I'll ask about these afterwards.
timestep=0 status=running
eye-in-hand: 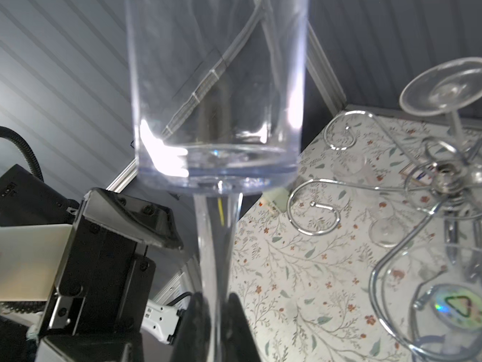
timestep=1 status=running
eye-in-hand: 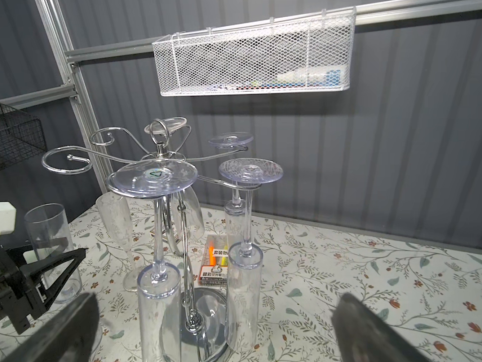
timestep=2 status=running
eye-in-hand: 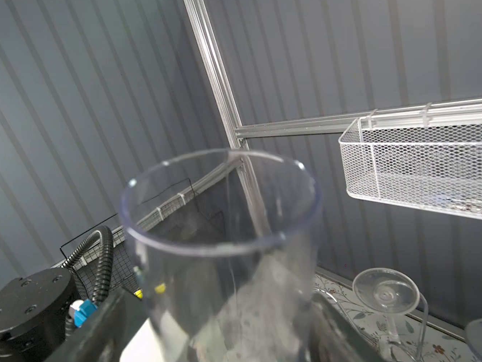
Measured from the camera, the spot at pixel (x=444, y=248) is 55 centimetres away.
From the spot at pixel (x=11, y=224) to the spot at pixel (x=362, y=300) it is 68 centimetres.
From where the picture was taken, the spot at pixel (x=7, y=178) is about 48 centimetres away.
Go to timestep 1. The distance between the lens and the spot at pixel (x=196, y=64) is 48 centimetres.
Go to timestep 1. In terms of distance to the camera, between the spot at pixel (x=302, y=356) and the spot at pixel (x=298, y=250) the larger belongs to the spot at pixel (x=298, y=250).
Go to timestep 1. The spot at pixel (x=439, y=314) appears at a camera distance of 47 centimetres.
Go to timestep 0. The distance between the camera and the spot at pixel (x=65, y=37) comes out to 52 centimetres.
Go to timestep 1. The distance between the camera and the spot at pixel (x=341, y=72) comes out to 42 centimetres.
